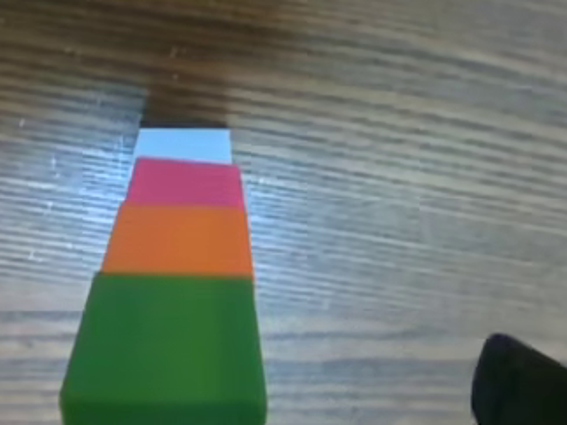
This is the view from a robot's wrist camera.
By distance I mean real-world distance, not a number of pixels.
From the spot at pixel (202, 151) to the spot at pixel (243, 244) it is 5.0 centimetres.
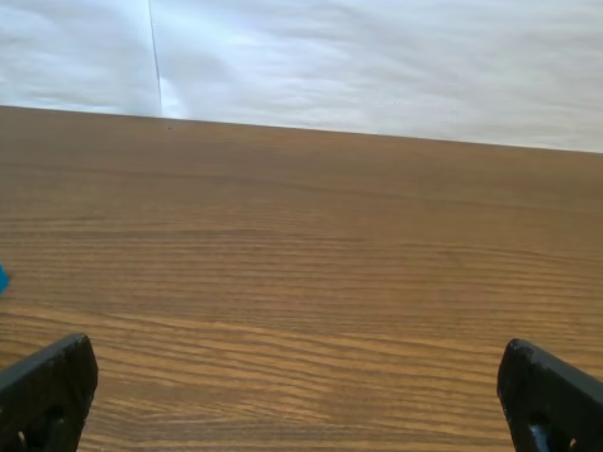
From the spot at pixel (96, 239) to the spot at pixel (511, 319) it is 36.8 centimetres.
